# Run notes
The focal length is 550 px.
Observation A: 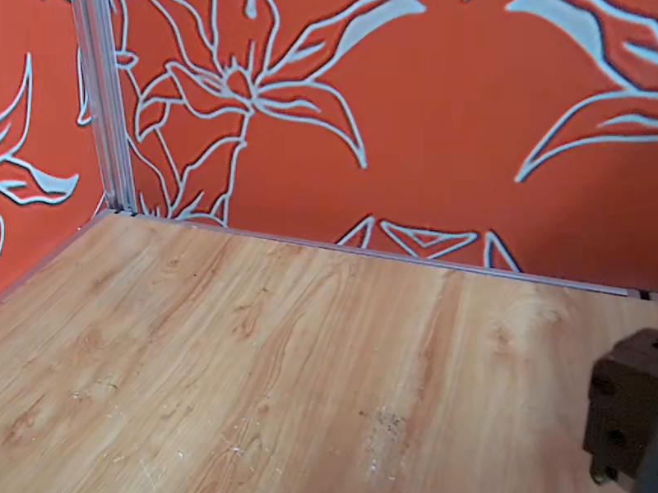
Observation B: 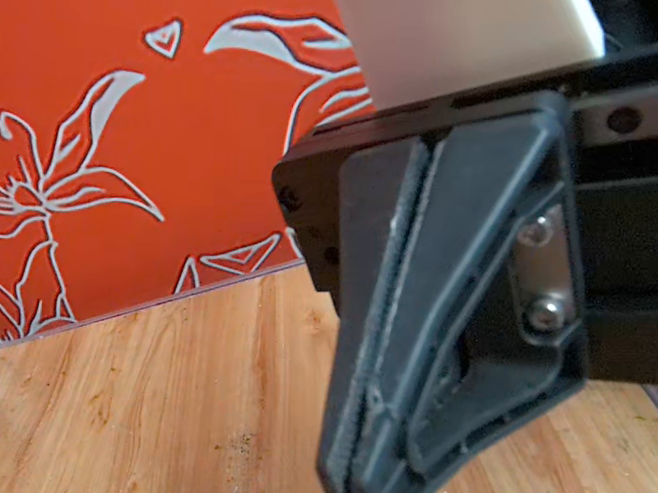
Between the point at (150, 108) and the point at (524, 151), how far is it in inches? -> About 22.7 inches
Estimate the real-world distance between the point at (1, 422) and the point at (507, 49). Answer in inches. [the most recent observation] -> About 23.5 inches
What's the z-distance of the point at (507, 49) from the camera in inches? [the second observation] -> About 5.8 inches
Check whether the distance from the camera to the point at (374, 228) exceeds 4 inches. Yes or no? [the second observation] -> Yes
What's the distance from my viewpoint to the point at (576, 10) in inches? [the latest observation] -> About 5.5 inches
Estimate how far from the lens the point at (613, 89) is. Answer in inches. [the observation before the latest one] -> About 25.3 inches
